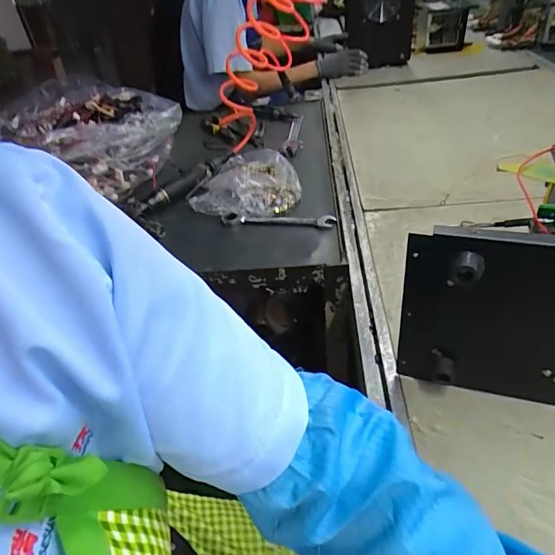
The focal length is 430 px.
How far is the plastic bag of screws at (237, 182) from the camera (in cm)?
86.0
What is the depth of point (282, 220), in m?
0.762
